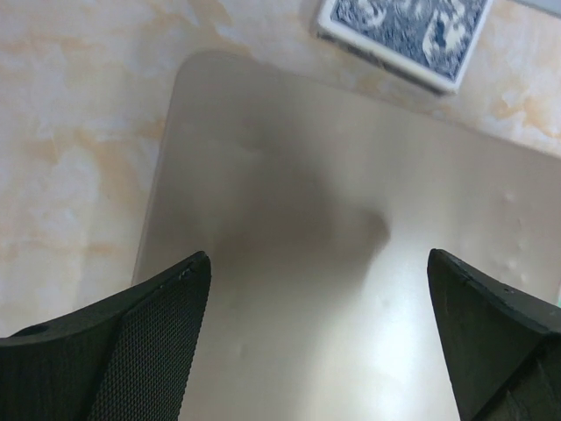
1. If I'm looking through this camera, how far away is pixel (362, 279)? Tell me briefly.
15.8 cm or so.
2. Where along the depth axis is pixel (67, 293), counting from the camera? Tell me briefly.
It's roughly 21.9 cm from the lens.
3. depth of pixel (20, 199)
Tell me briefly.
About 21.1 cm from the camera.
